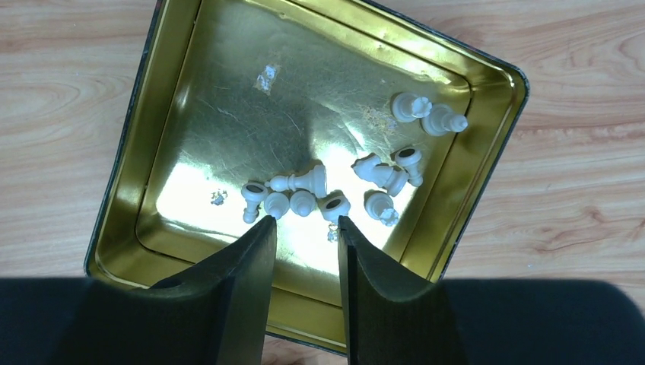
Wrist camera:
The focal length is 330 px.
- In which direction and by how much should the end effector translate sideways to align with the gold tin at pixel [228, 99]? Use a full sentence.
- Taken left-right from the claw, the gold tin at pixel [228, 99] is located 4.7 cm to the left.
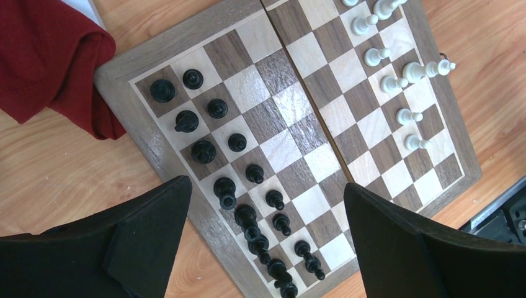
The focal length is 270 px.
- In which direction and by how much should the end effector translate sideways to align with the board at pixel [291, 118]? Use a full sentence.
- Taken left-right from the claw, the board at pixel [291, 118] is located 2.0 cm to the right.
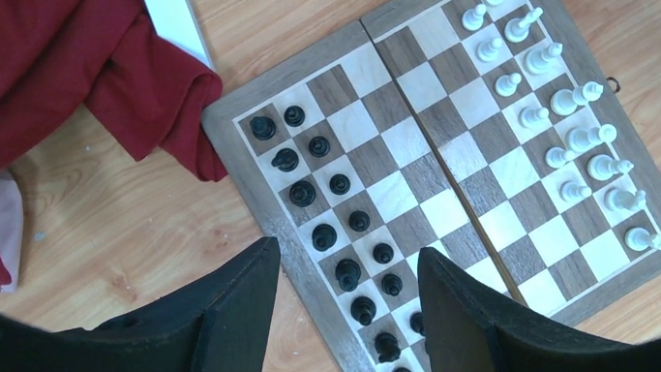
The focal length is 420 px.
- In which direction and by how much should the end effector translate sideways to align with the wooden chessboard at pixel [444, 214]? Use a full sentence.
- Taken left-right from the claw, the wooden chessboard at pixel [444, 214] is located 7.2 cm to the right.
